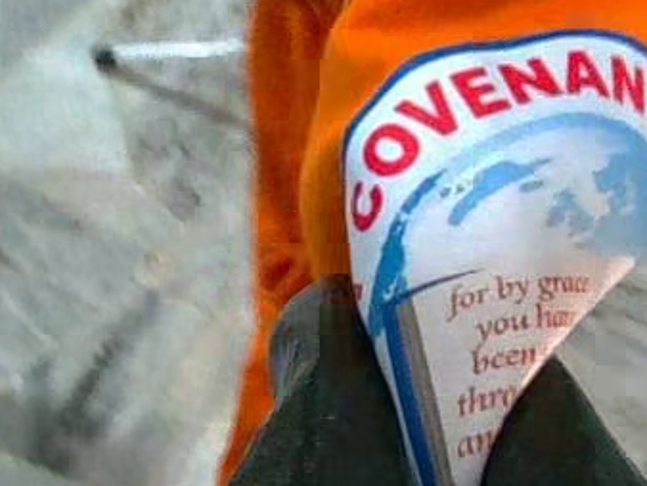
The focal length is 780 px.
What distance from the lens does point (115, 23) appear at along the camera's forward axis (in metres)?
1.141

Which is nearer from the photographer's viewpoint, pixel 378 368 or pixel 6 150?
pixel 378 368

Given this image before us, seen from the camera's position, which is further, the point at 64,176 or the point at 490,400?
the point at 64,176

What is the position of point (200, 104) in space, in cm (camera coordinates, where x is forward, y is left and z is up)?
(114.0, 17.6, 19.7)

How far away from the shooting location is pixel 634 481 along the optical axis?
6.1cm

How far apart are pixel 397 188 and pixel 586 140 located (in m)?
0.017

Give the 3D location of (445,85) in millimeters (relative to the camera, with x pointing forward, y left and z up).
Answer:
(69, -11, 14)

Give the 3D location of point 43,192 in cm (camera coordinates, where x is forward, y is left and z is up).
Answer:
(98.9, 34.9, 6.2)

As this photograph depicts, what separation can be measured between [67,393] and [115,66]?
46.8 cm

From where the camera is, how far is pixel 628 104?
70 millimetres

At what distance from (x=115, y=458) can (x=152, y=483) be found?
0.166ft

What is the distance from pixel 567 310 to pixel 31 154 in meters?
1.022

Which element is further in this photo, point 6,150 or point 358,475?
point 6,150

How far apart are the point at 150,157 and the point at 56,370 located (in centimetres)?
31.8

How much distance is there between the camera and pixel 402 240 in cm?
6.5

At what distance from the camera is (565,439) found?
0.061m

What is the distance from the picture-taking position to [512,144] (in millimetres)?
66

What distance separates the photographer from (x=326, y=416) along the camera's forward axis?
0.201ft

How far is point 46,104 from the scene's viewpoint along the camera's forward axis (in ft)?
3.416

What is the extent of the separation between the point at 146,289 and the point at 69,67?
1.083ft

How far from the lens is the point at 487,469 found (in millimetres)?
62
